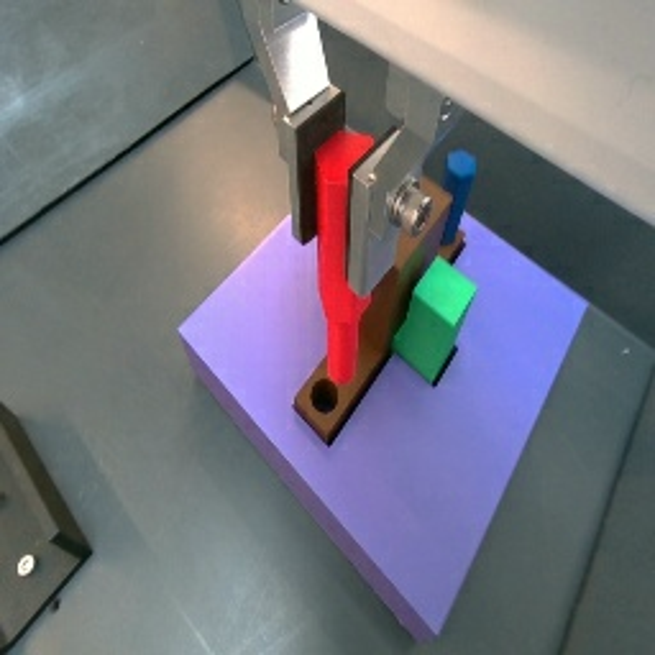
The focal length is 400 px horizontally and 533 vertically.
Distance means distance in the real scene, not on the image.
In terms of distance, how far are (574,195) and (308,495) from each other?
0.992ft

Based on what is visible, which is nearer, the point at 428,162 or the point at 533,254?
the point at 533,254

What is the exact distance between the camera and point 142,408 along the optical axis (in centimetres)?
33.1

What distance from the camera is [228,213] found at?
0.425 meters

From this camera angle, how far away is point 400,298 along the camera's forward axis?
0.248m

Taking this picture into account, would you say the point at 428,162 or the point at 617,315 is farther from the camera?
the point at 428,162

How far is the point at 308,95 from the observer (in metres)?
0.132

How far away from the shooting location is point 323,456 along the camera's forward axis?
261 mm

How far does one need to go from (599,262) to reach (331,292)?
31.9 centimetres

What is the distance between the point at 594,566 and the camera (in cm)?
27.8

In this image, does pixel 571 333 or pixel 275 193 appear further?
pixel 275 193

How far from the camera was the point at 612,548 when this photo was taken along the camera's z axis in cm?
27.8

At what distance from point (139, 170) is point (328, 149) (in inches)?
15.22

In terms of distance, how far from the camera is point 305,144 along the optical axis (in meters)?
0.134

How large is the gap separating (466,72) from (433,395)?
23.1 cm

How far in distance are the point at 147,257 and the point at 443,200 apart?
11.50 inches

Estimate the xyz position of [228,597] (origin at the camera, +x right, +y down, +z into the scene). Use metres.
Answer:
(-0.063, 0.140, 0.274)

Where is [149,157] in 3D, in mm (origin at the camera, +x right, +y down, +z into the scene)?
(-198, -148, 462)

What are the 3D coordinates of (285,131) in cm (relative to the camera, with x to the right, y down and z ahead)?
(-1.2, -4.9, 13.3)

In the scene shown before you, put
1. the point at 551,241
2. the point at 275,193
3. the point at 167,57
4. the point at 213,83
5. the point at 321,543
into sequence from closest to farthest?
1. the point at 321,543
2. the point at 551,241
3. the point at 275,193
4. the point at 167,57
5. the point at 213,83

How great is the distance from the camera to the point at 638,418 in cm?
33.3

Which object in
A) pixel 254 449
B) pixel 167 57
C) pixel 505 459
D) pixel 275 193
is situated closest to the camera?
pixel 505 459

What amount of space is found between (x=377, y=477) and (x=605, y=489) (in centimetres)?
19.5
